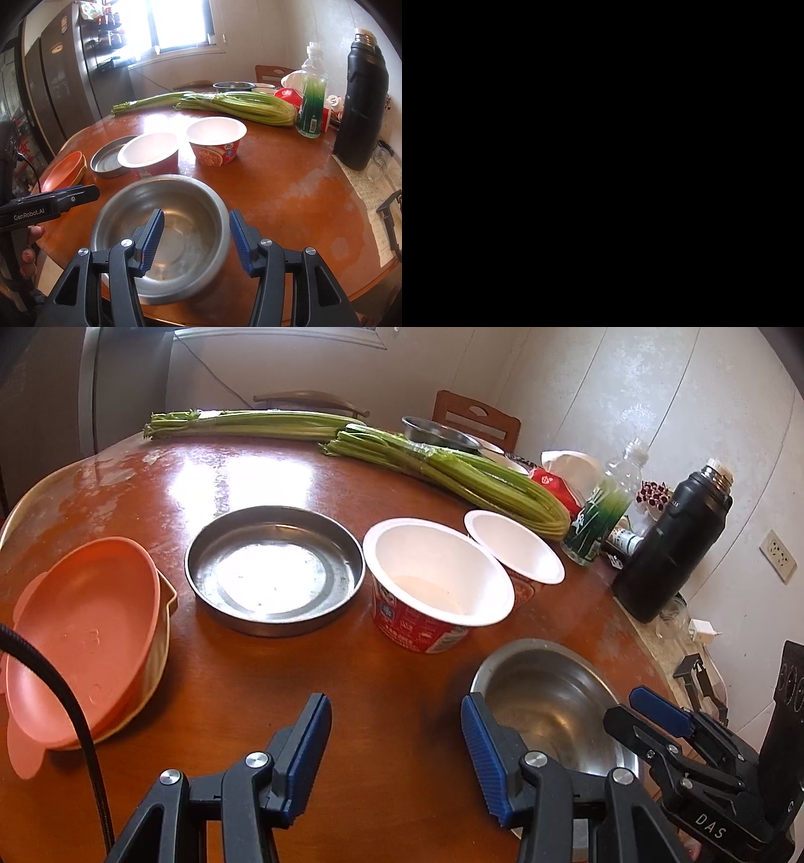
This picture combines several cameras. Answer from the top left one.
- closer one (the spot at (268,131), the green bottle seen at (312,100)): the green bottle seen at (312,100)
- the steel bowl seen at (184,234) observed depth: 0.170 m
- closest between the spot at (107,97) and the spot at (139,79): the spot at (107,97)
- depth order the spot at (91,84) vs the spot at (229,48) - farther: the spot at (229,48)
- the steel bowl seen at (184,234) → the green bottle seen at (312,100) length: 0.358 m
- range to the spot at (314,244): 0.130 m
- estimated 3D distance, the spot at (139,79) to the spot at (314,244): 1.645 m
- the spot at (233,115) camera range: 0.424 m
